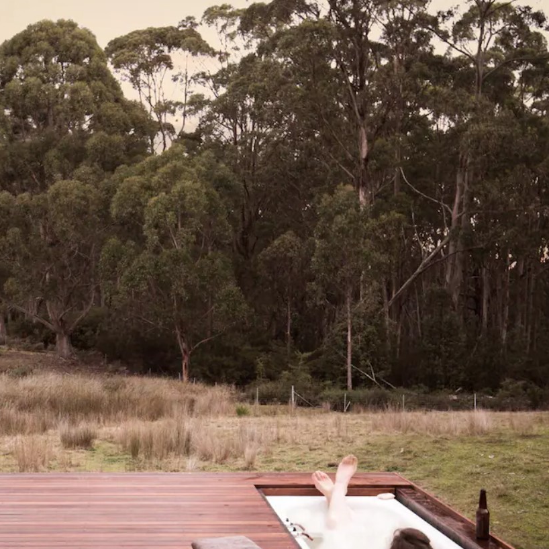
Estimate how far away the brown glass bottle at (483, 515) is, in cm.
338.5
